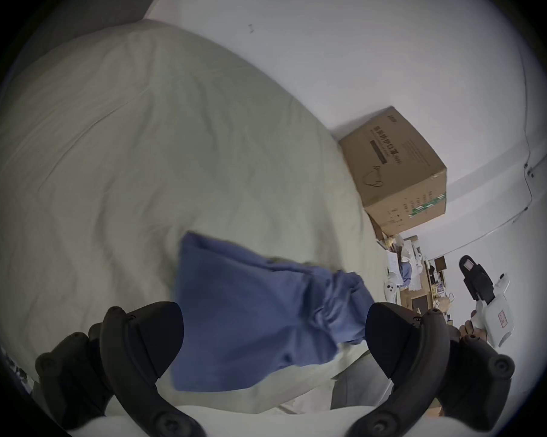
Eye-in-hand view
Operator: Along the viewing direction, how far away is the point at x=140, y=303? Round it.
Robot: It's 5 in away.
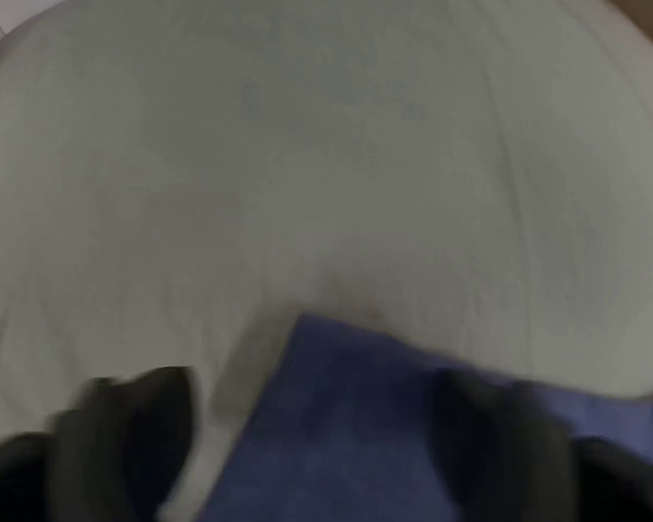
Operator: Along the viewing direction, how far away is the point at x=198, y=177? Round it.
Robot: It's 6 in away.
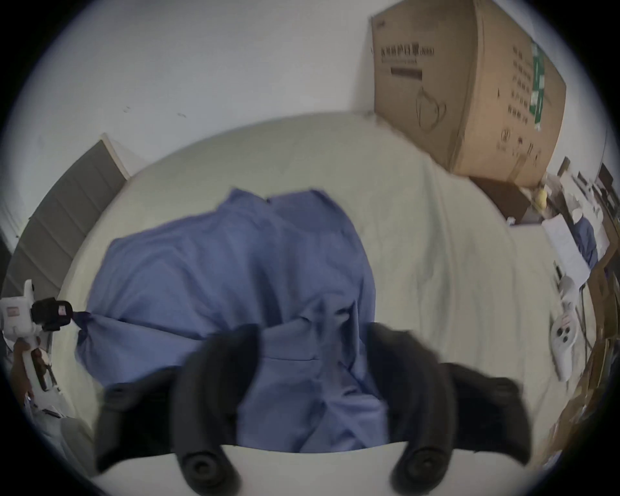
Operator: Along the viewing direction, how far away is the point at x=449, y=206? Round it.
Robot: It's 10 in away.
